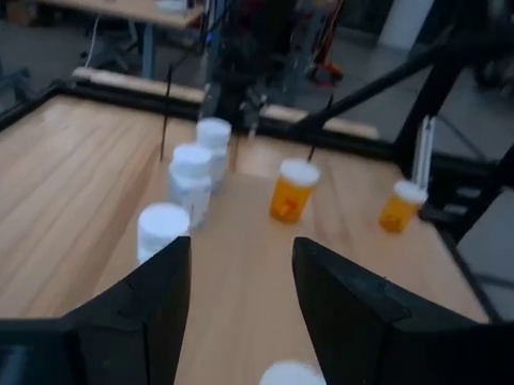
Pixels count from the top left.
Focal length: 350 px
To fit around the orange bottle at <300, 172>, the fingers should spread 4.0 centimeters.
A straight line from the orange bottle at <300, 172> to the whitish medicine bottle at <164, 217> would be 19.3 centimeters long.
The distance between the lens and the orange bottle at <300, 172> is 40.0 centimeters.
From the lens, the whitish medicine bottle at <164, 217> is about 27.2 centimeters away.
